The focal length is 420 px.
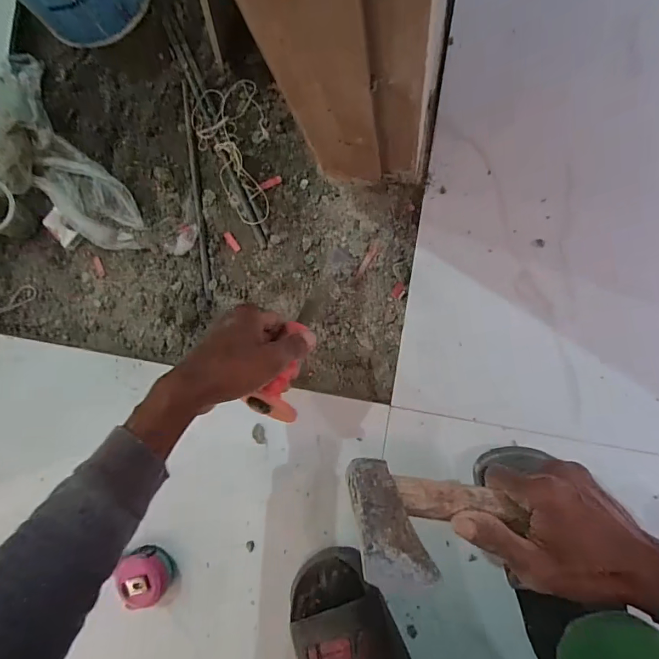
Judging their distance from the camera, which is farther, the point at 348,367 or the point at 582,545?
the point at 348,367

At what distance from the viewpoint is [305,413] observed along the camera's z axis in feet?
1.68

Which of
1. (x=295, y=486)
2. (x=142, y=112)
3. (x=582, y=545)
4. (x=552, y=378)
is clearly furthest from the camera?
(x=142, y=112)

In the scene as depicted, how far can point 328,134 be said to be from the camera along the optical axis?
1.143ft

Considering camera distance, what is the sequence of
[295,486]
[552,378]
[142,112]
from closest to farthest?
[552,378], [295,486], [142,112]

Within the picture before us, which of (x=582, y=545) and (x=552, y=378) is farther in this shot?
(x=552, y=378)

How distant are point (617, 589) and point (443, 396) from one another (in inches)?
9.10

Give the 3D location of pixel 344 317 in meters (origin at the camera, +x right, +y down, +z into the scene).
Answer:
(0.019, -0.015, 0.533)

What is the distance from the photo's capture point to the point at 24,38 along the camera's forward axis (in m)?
0.59

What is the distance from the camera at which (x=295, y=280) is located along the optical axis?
54.0 centimetres

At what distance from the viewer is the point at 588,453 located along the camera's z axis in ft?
1.53

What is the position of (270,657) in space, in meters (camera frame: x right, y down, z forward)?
(-0.073, 0.407, 0.519)

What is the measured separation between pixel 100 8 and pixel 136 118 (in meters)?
0.13

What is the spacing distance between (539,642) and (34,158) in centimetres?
84.5

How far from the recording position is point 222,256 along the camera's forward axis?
56.0 centimetres

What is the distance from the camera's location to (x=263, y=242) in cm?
54.5

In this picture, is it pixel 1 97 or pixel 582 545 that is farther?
pixel 1 97

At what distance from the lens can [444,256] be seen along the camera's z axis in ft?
1.59

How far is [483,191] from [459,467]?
0.32m

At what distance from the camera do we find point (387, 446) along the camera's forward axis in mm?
497

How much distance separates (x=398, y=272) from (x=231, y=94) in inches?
12.76

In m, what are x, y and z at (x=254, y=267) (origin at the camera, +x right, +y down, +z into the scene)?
(-0.098, -0.081, 0.548)

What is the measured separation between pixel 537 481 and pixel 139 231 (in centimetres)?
54.7
